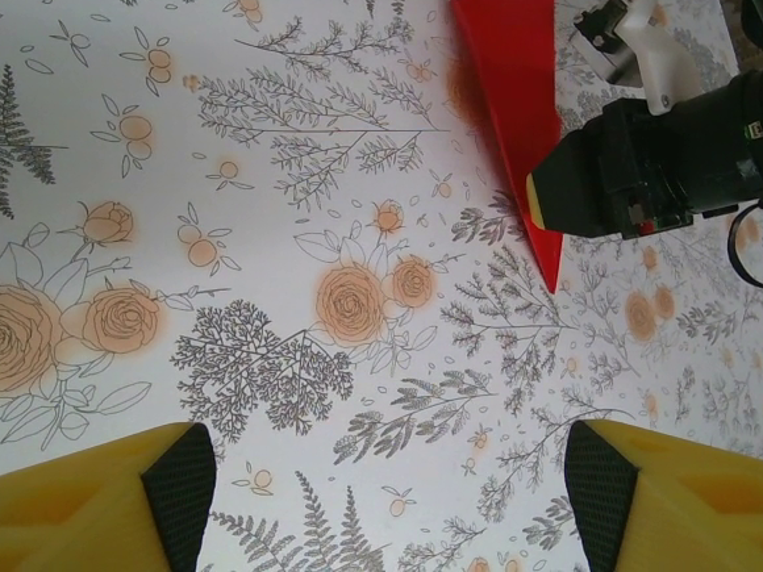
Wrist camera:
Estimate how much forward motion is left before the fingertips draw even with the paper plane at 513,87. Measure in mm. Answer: 289 mm
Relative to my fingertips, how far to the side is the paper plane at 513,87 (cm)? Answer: 8.7 cm to the right
